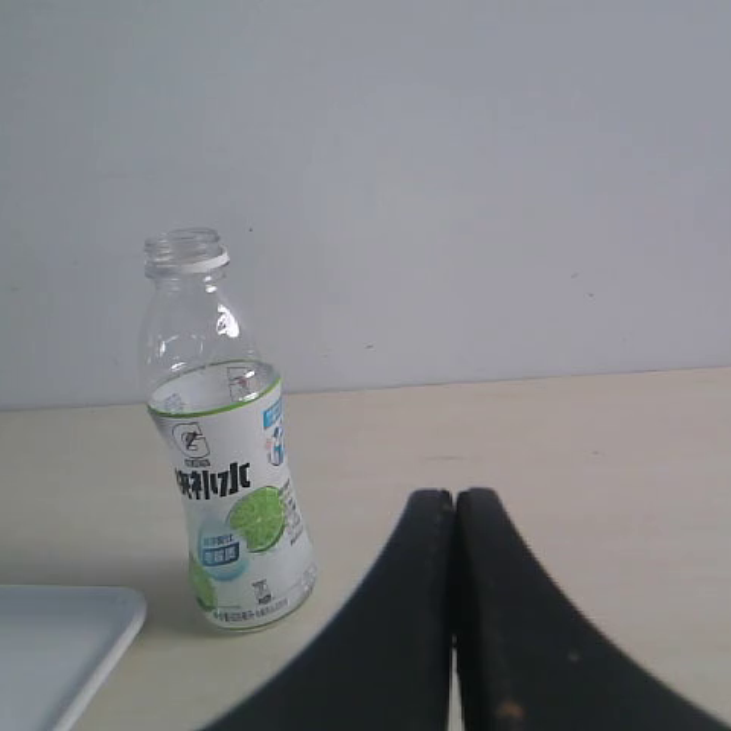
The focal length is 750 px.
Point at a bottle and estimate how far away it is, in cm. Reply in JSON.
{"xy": [213, 395], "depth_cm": 39.5}
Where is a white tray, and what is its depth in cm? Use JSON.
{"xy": [41, 646], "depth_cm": 44.1}
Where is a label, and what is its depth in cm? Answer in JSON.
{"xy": [252, 555], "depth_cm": 42.7}
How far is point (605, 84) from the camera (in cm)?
61.5
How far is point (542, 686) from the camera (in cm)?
6.7
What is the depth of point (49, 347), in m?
0.735
